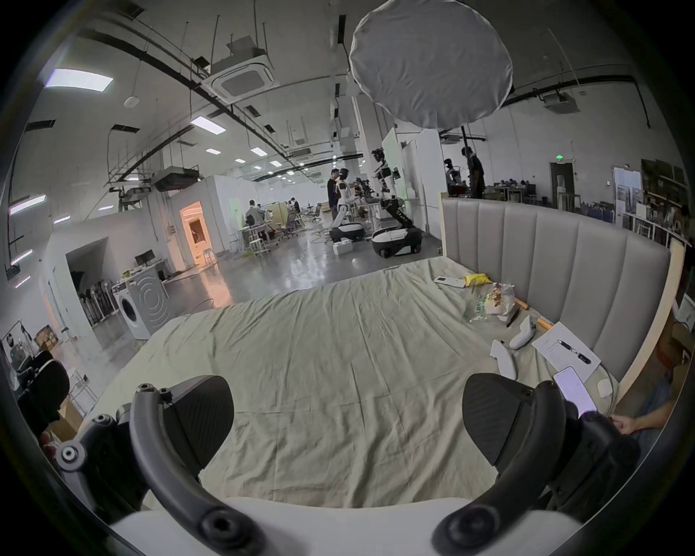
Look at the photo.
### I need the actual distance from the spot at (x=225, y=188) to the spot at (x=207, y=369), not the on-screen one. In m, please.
7.60

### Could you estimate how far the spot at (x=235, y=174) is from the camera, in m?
6.44

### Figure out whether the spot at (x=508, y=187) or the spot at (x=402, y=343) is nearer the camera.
spot at (x=402, y=343)

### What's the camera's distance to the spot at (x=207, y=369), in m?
0.60

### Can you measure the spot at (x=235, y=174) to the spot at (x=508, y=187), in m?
10.51

